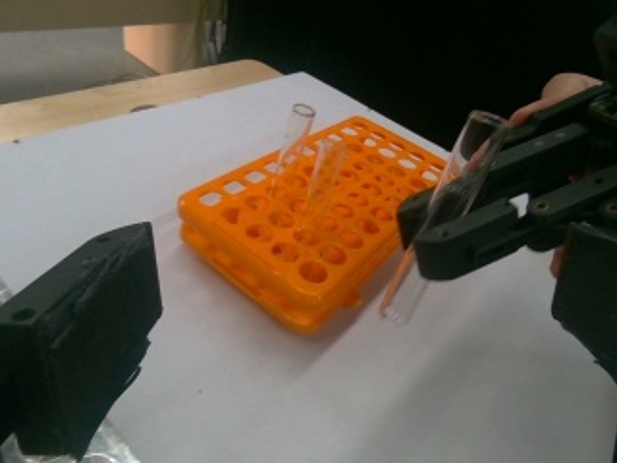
**Camera distance of the spot at [330, 363]?**
approx. 26.7 cm

**depth from camera for the spot at [197, 74]**
approx. 59.0 cm

**Which is farther from the spot the photo was taken from, the spot at [494, 95] or the spot at [590, 278]?**
the spot at [494, 95]

**In the actual world, the spot at [590, 278] is how far from the spot at [494, 95]?**
approx. 108.7 cm

**What distance separates the spot at [189, 367] from the spot at [226, 352]?**
approx. 2.4 cm

